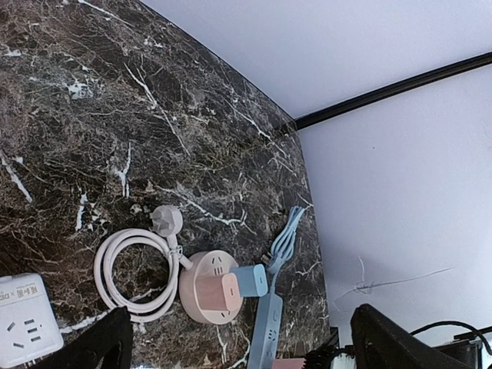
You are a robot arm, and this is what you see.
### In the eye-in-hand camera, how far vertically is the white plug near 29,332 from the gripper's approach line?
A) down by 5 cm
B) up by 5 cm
A

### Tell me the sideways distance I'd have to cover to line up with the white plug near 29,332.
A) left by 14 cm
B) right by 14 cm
A

